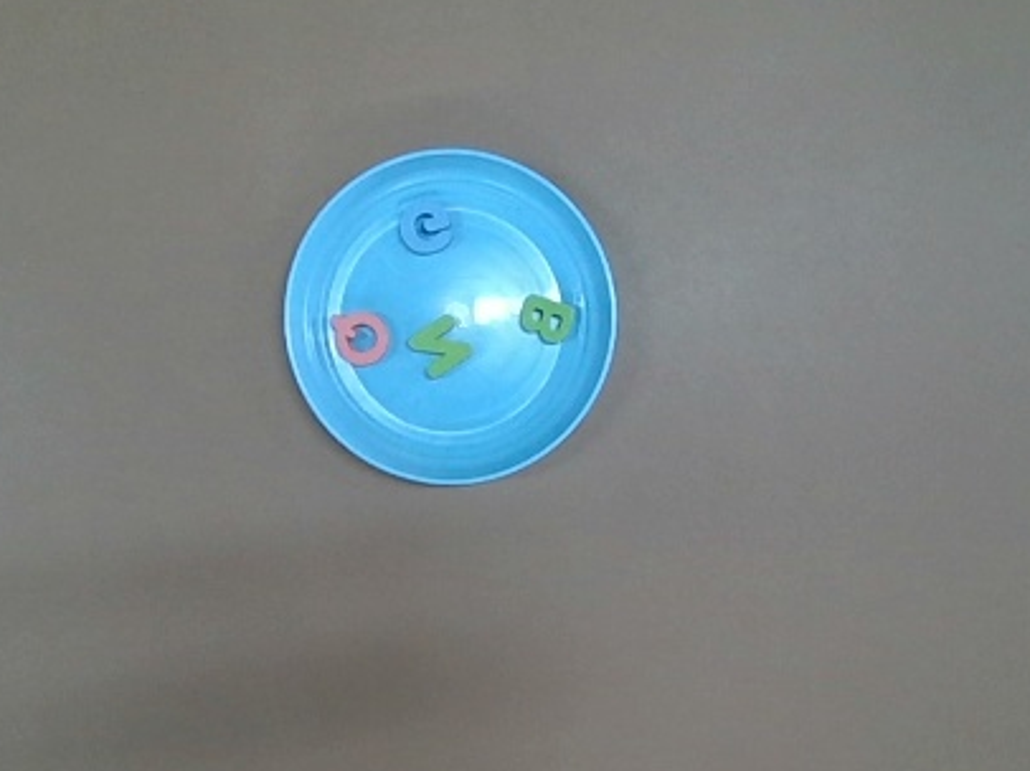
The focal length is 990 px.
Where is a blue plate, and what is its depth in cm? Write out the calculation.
Pixel: (447, 285)
Opposite edges: (450, 150), (450, 483)
Apparent span = 483 - 150 = 333 px
True span ≈ 19.9 cm
Distance from the camera = focal length * true span / apparent span = 990 * 19.9 / 333 = 59.2 cm
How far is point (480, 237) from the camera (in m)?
0.601
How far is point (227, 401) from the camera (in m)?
0.613
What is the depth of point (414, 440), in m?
0.606
